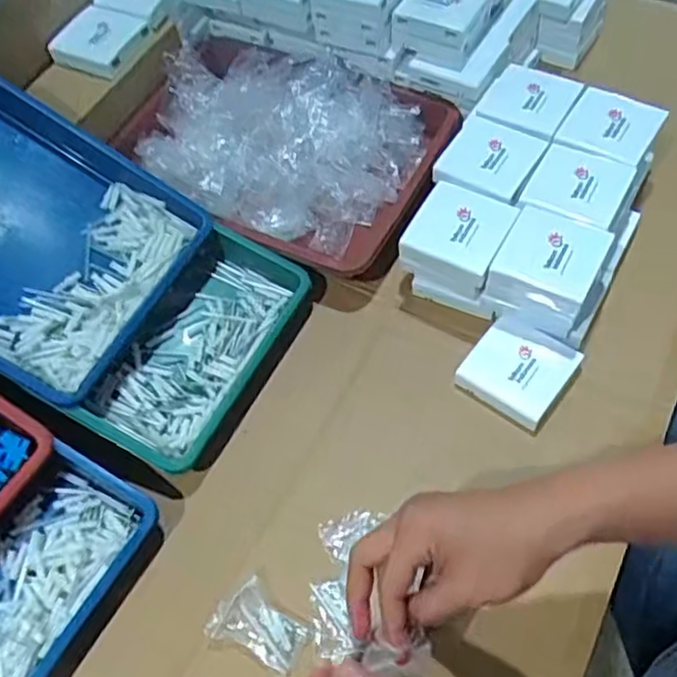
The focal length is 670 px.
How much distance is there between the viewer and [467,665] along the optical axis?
1.647ft

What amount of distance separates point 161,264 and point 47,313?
112mm

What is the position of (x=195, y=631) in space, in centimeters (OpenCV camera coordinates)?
(-12.6, 25.9, 59.1)

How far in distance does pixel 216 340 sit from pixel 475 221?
270 millimetres

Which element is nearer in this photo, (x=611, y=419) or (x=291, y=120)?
(x=611, y=419)

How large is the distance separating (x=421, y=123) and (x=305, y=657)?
54.3 cm

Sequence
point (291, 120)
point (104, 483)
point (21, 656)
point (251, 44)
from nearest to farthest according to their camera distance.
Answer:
point (21, 656) → point (104, 483) → point (291, 120) → point (251, 44)

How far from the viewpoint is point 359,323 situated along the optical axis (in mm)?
678

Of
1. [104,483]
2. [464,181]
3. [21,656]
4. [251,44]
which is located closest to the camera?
[21,656]

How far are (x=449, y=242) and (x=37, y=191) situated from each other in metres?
0.40

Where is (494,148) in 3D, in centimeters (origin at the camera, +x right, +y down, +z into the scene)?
(15.1, -18.5, 65.0)

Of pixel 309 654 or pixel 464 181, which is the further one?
pixel 464 181

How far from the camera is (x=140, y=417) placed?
61.0 centimetres

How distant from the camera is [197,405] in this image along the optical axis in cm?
61.9

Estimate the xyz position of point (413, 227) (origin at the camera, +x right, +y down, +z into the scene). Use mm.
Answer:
(68, -101, 606)

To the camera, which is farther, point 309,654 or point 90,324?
point 90,324

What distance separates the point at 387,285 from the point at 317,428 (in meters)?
0.16

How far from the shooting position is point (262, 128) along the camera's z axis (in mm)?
716

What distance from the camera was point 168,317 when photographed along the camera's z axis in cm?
65.3

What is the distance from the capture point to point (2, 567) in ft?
1.79

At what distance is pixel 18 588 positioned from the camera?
1.759ft

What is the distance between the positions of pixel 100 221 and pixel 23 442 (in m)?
0.23

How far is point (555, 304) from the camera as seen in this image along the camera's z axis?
0.59m
